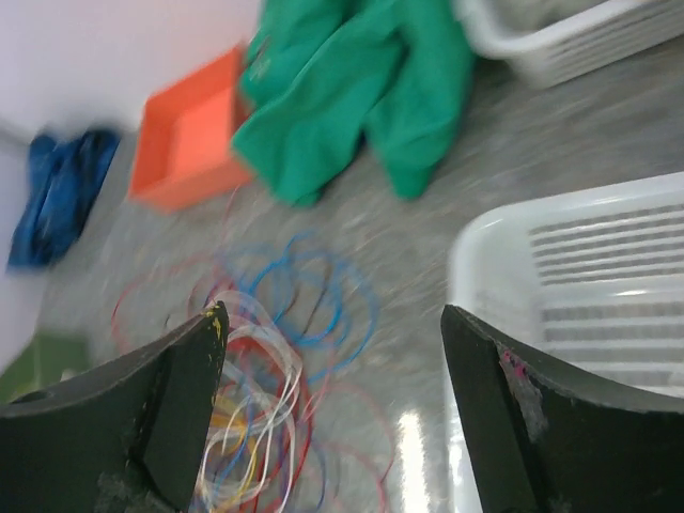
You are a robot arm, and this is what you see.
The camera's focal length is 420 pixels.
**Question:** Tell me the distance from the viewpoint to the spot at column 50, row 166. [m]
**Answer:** 0.733 meters

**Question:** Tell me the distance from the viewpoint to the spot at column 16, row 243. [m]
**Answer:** 0.727 meters

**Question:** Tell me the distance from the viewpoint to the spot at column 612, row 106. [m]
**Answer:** 0.358 meters

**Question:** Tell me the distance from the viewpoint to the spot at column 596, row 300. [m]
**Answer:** 0.314 meters

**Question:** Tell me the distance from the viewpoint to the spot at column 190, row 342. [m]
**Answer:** 0.111 meters

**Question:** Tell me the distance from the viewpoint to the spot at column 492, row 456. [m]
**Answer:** 0.103 meters

